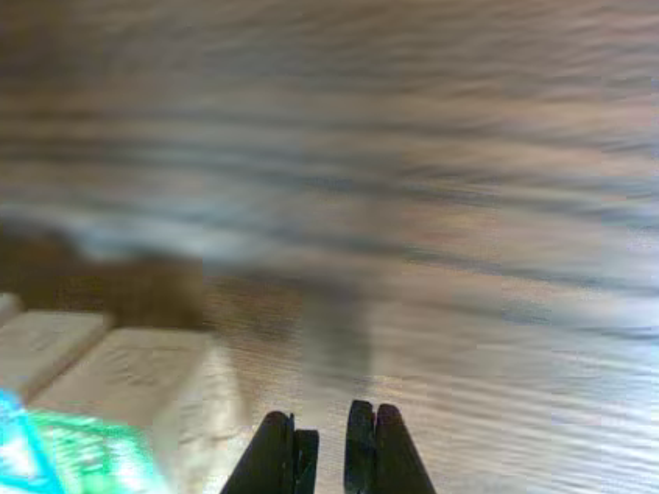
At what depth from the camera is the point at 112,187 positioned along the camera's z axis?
0.11 meters

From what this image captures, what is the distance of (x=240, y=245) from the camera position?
4.03 inches

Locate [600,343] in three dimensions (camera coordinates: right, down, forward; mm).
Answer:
(46, 17, 88)

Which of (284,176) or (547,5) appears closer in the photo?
(547,5)

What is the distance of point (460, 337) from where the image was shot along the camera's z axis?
96mm

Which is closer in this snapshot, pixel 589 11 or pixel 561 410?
pixel 589 11

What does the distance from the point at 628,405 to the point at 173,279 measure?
0.09 m

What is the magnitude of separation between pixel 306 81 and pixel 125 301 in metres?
0.07

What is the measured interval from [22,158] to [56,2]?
0.119 feet

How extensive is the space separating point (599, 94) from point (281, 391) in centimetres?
8.4

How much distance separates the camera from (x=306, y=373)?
111 mm

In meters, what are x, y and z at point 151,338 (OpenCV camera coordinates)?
(-0.042, 0.022, 0.116)

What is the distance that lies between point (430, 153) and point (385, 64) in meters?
0.02

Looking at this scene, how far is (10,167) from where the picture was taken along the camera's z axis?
0.369 feet

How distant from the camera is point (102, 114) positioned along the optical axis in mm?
99

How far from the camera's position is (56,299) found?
12.5 cm

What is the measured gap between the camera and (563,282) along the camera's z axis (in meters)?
0.09

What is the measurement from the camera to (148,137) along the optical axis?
0.325 ft

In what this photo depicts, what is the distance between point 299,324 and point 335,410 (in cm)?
2.2

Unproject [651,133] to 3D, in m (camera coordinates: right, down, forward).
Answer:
(0.046, -0.016, 0.074)

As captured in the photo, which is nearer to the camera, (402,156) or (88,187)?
(402,156)
